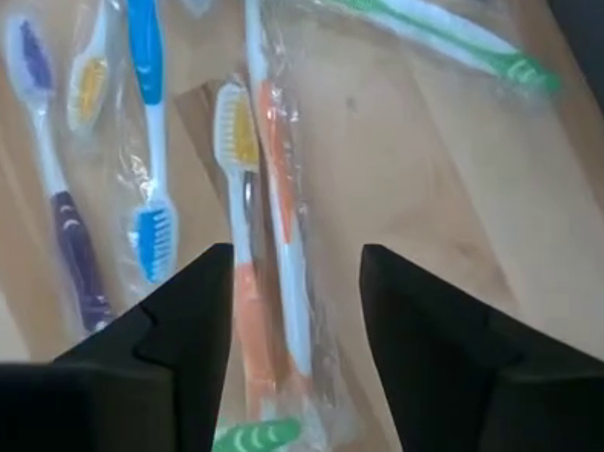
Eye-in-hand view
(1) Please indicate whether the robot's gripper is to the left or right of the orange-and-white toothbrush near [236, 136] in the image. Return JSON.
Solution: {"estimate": "right"}
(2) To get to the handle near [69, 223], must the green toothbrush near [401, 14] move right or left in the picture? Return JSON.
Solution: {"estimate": "left"}
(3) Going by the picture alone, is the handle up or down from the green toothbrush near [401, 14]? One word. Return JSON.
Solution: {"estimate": "down"}
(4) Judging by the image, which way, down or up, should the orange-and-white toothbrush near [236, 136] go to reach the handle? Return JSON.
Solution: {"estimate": "down"}
